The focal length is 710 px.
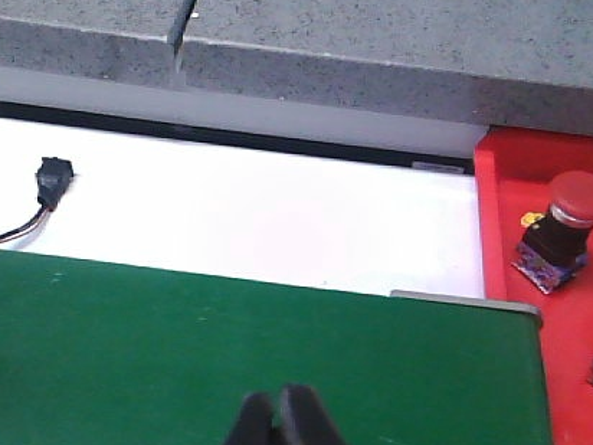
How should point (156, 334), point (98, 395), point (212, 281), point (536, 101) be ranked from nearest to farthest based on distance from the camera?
1. point (98, 395)
2. point (156, 334)
3. point (212, 281)
4. point (536, 101)

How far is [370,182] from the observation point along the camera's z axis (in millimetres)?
524

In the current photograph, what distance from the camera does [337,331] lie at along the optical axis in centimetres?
35.3

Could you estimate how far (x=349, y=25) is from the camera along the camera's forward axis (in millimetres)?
487

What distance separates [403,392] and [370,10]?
11.02 inches

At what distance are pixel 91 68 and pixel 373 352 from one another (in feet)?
0.93

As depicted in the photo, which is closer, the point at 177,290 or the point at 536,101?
the point at 177,290

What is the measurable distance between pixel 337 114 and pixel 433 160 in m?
0.09

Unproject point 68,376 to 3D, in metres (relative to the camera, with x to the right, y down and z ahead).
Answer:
(-0.107, 0.072, 0.326)

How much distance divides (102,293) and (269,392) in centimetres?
10.1

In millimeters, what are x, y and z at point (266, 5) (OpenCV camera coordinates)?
(-21, -150, 497)

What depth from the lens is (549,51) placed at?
48.0cm

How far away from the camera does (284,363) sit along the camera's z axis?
33.9cm

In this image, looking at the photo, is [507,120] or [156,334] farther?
[507,120]

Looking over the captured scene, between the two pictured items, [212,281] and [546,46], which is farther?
[546,46]

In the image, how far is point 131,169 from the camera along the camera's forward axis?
516 millimetres

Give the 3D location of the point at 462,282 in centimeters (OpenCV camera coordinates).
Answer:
(10.9, 4.0, 46.9)

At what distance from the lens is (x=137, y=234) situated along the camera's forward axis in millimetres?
477

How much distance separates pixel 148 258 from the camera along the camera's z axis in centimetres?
46.5

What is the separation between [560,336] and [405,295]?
13.0 centimetres

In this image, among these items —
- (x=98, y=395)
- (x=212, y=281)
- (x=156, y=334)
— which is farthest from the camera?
(x=212, y=281)

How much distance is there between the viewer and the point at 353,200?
51.0 cm

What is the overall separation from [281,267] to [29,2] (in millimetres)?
245
